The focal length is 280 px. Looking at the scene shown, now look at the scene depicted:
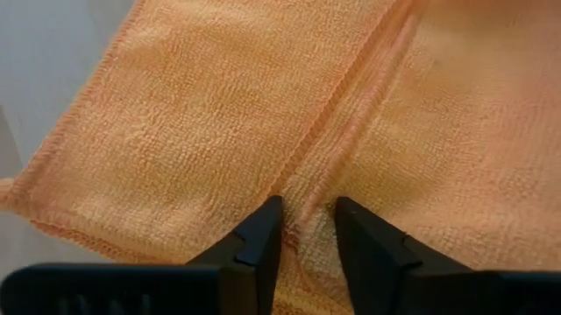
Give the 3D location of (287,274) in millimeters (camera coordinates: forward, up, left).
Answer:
(102, -41, -1)

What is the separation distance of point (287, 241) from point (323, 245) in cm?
1.4

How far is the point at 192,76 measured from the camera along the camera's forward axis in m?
0.123

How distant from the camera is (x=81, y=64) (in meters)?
0.124

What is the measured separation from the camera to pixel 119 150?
113 mm

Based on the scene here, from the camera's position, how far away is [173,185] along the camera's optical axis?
0.362ft

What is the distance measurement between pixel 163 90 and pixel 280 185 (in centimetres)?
6.5

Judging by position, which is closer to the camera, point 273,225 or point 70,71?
point 273,225

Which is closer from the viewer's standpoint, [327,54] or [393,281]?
[393,281]

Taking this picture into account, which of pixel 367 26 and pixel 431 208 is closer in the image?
pixel 431 208

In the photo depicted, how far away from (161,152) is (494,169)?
13.4 cm

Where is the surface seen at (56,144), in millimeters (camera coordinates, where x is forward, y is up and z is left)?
(114, 6, 92)

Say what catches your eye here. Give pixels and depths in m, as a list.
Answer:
- raised hem ridge (310,197): 0.108 m

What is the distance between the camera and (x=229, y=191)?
0.110 m

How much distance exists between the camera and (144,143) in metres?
0.114

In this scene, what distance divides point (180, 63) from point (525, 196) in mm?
152

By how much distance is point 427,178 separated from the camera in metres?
0.111

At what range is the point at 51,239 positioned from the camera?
0.106m
